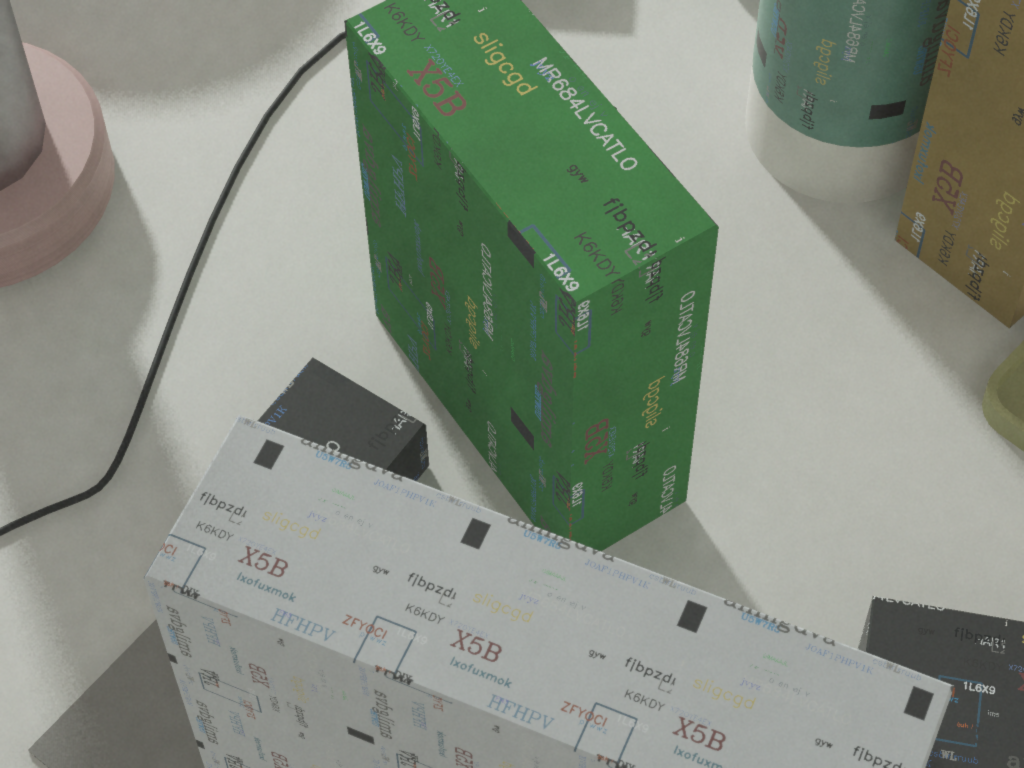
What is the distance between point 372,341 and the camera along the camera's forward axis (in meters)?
0.957

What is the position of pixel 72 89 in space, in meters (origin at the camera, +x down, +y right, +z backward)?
(-0.130, -0.194, -0.987)

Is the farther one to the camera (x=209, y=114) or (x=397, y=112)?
(x=209, y=114)

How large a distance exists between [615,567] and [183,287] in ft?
1.501

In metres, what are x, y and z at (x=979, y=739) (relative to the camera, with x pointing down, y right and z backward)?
(0.125, 0.164, -0.785)

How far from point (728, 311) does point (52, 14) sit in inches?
13.92

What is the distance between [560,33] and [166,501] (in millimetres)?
298

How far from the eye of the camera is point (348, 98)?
102.8 cm

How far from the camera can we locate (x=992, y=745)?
0.784 metres

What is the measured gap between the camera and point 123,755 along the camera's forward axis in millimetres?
855

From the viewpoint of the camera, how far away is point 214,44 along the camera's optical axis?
104.5cm

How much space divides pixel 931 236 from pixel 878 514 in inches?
5.09

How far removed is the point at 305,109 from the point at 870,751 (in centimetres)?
57.0

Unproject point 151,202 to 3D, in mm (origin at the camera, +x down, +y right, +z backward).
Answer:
(-81, -161, -997)

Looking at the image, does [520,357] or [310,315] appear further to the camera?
[310,315]

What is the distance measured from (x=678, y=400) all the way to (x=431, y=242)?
4.33 inches

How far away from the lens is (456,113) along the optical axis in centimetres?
77.8

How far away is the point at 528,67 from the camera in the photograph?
31.05 inches

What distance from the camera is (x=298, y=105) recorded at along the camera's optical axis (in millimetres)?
1026

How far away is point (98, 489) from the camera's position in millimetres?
917
